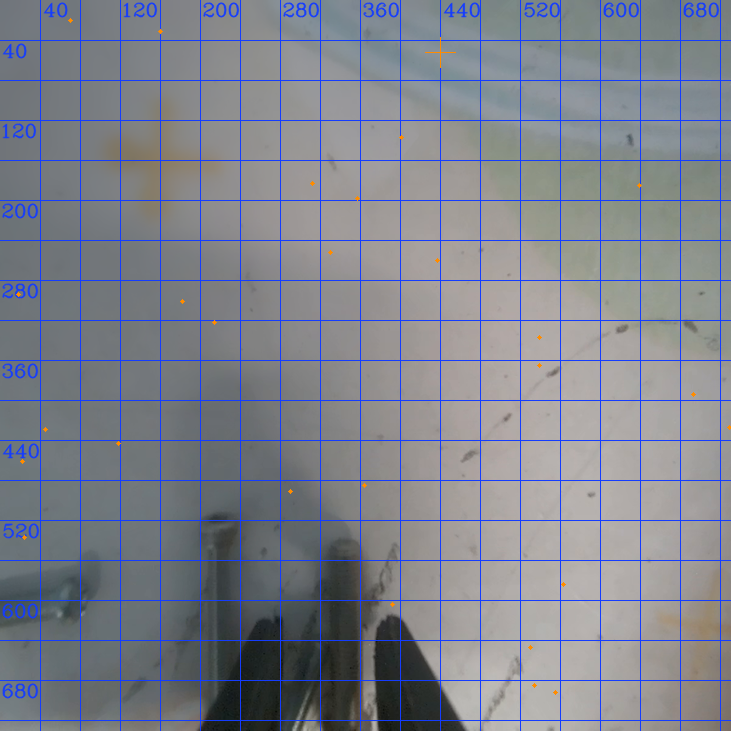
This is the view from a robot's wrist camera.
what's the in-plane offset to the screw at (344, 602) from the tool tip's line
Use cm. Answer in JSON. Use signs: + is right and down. {"right_cm": 0.4, "down_cm": -0.1}
